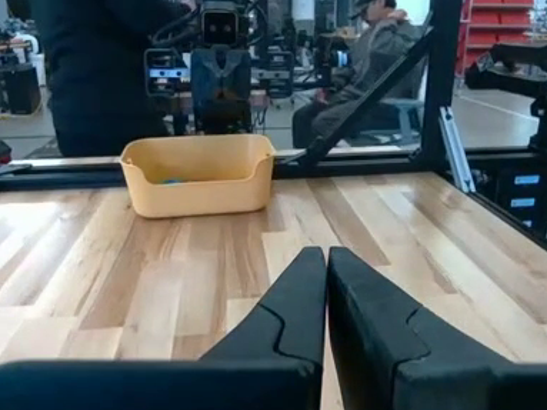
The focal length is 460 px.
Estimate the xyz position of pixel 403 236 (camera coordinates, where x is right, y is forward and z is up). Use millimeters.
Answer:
(156, 554, -37)

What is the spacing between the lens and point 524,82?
0.789m

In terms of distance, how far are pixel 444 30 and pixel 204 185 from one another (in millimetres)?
447

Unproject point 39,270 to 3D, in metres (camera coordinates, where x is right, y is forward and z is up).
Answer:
(-0.247, 0.496, -0.069)

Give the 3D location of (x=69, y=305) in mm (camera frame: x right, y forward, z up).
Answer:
(-188, 434, -92)

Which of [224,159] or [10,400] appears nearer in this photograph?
[10,400]

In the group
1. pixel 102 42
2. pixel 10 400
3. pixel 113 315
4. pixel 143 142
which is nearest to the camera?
pixel 10 400

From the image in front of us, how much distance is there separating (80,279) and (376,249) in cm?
31.8

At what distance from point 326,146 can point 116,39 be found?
534 mm

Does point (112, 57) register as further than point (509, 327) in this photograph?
Yes

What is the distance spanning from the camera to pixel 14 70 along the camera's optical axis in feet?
14.560

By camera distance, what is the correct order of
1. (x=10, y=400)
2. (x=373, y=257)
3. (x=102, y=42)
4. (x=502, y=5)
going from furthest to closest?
(x=502, y=5) > (x=102, y=42) > (x=373, y=257) > (x=10, y=400)

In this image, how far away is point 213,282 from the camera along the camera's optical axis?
468 millimetres

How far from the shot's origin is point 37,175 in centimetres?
74.8

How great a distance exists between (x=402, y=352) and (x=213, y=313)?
0.371 metres

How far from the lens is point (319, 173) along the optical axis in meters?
0.768

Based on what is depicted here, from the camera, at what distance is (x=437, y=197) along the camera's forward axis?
67.3 centimetres

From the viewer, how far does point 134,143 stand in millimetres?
678

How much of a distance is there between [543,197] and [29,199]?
2.811ft

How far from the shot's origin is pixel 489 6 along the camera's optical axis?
13.248ft

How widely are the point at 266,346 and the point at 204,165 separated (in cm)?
66.5

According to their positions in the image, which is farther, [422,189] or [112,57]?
[112,57]

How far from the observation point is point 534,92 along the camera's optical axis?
780 millimetres
